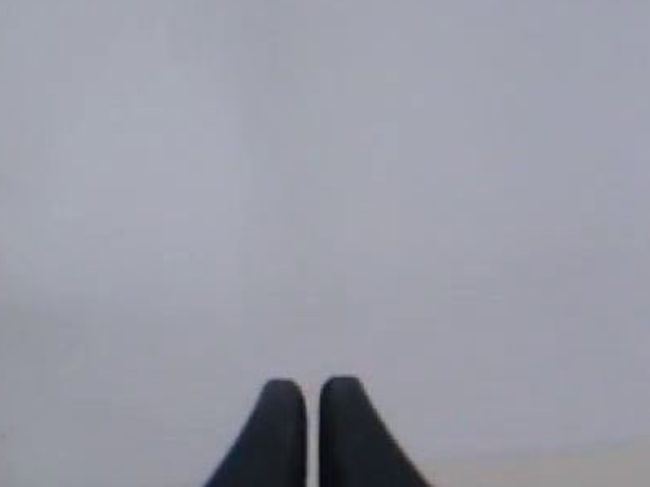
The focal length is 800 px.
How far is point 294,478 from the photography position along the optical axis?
0.090 meters

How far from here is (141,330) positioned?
0.660 meters

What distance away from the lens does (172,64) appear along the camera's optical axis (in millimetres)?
592

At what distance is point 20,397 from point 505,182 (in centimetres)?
43.1

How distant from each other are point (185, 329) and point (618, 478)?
0.367 m

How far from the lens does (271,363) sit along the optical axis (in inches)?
26.48

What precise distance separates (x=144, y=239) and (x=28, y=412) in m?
0.181

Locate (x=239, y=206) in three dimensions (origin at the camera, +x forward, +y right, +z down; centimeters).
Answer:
(62.9, -6.7, -2.9)

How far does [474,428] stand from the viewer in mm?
700

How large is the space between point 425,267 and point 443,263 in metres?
0.015

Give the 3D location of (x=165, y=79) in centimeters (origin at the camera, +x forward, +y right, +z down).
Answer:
(59.5, -11.9, -12.2)

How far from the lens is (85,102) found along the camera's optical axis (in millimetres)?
597

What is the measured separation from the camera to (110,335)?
2.165 feet

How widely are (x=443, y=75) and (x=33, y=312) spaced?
1.223 feet

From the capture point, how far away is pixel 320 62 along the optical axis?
0.597 meters

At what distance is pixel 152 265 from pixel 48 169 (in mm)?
109

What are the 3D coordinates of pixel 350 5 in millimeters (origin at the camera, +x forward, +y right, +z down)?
(584, 18, -174)

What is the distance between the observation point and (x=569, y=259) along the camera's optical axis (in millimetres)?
656
